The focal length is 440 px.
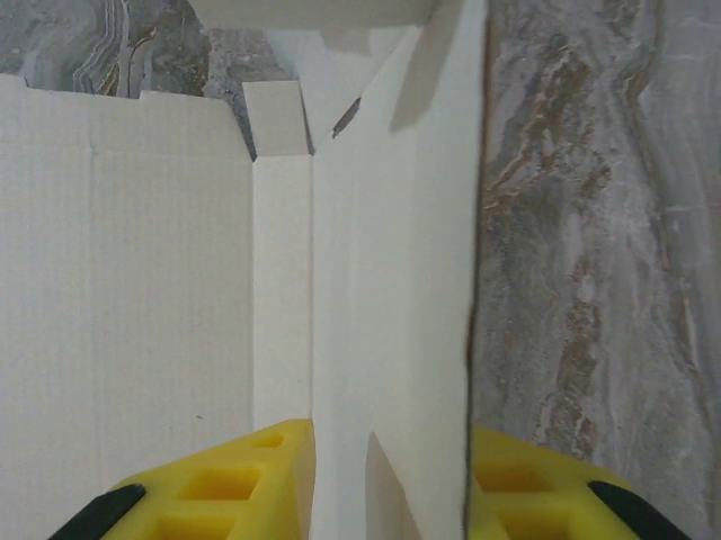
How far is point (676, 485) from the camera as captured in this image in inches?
11.39

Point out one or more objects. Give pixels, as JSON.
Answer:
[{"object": "upright beige wall", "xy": [417, 281]}]

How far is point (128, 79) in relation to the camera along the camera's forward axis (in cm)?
20.2

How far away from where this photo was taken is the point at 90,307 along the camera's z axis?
0.188m

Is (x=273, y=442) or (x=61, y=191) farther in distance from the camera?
(x=61, y=191)

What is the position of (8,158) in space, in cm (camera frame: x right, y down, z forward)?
(-14.5, -4.6, 17.8)

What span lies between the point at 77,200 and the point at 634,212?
318 mm

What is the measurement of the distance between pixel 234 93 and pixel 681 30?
1.019 feet

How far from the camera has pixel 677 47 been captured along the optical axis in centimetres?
30.4

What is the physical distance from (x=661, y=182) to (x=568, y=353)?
13.8 centimetres

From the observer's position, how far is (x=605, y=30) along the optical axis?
28.6 centimetres

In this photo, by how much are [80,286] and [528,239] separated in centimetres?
23.4

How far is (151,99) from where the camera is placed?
196 mm

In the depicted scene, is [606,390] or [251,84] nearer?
[251,84]

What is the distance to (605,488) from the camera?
0.062m

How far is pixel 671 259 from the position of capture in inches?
11.63

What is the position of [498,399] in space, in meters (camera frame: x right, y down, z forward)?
(0.078, 0.074, 0.252)

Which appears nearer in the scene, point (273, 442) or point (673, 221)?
point (273, 442)
